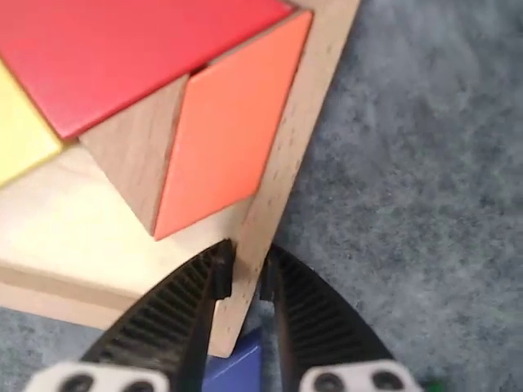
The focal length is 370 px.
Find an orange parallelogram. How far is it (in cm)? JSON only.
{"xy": [229, 131], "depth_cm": 9.6}
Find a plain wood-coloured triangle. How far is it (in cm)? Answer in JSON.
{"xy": [134, 152], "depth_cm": 9.8}
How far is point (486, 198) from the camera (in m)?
0.11
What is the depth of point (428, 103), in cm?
10.2
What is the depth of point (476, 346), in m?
0.13
